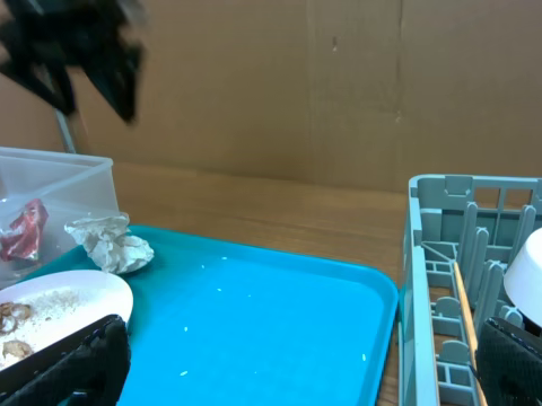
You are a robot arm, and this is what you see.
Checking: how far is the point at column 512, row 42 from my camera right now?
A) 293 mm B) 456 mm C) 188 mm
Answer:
B) 456 mm
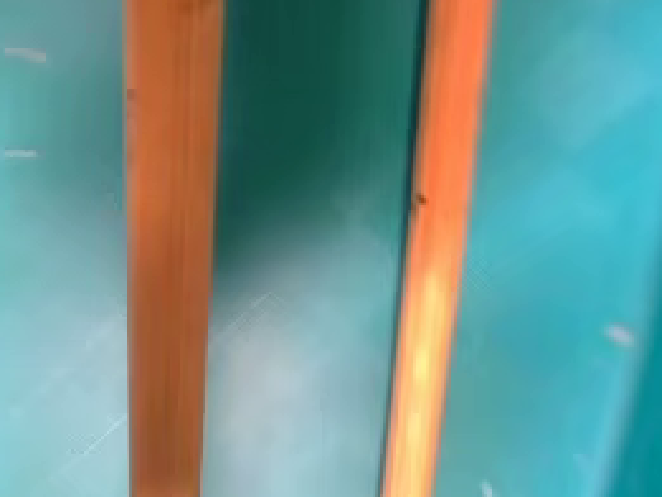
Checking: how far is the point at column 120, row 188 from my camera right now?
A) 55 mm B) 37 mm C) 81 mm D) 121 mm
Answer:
D) 121 mm
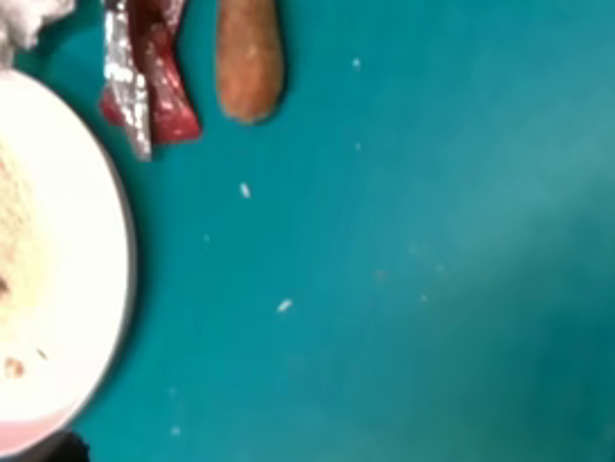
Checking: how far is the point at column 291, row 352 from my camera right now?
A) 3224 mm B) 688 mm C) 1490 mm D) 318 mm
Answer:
D) 318 mm
